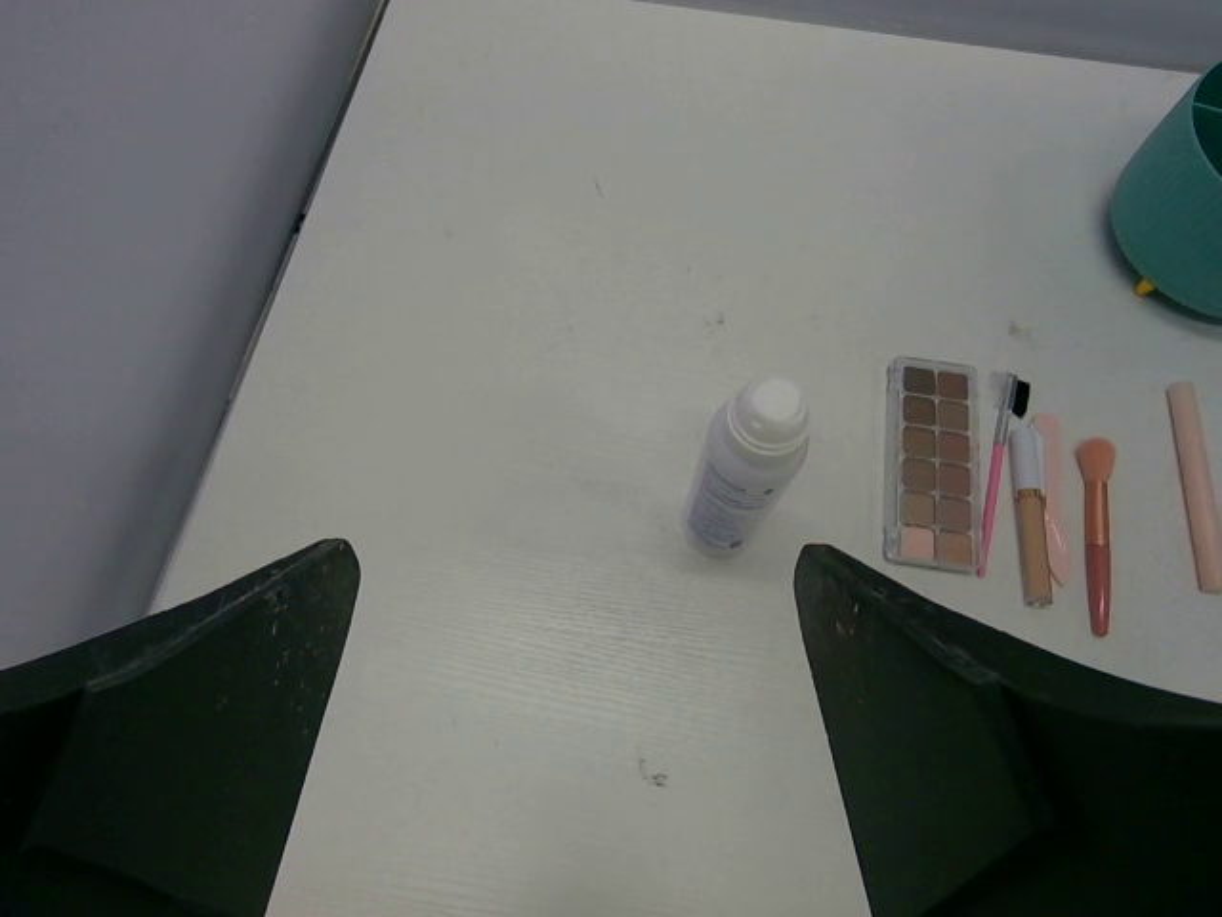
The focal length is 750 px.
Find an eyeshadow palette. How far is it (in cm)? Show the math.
Location: (930, 530)
Edges: (886, 465), (976, 465)
Size in pixels = 976 - 886 = 90 px
Physical size ≈ 5.3 cm
Depth = focal length * physical size / size in pixels = 750 * 5.3 / 90 = 44.2 cm
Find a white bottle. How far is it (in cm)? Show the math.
Location: (753, 457)
Edges: (703, 452), (790, 481)
Size in pixels = sqrt((790 - 703)^2 + (481 - 452)^2) = 92 px
Physical size ≈ 3.8 cm
Depth = focal length * physical size / size in pixels = 750 * 3.8 / 92 = 31.0 cm
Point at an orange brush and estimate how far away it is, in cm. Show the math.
Location: (1096, 453)
Edges: (1096, 438), (1096, 635)
Size in pixels = 635 - 438 = 197 px
Physical size ≈ 11.7 cm
Depth = focal length * physical size / size in pixels = 750 * 11.7 / 197 = 44.5 cm
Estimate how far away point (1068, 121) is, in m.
0.541
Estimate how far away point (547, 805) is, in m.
0.375
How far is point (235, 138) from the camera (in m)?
0.475
